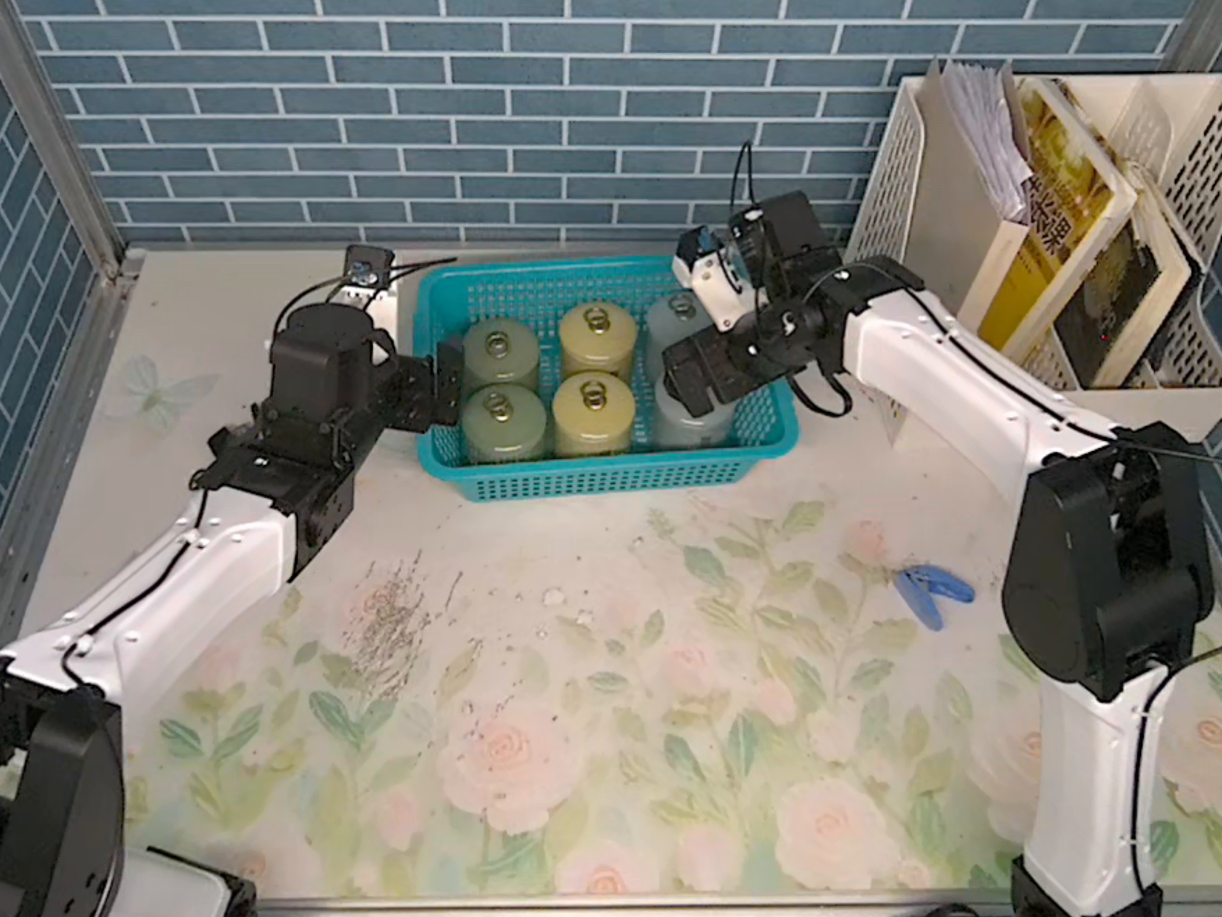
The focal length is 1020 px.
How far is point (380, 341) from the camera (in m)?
0.687
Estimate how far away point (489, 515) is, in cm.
100.1
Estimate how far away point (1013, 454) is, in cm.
56.6
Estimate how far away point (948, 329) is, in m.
0.649
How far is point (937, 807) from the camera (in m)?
0.835
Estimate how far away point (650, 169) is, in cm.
118.7
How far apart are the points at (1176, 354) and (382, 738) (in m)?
0.904
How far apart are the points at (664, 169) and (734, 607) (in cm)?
50.7
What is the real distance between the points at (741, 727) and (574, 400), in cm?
32.5
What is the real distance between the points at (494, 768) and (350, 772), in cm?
12.1
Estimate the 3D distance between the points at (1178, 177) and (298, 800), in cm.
106.6
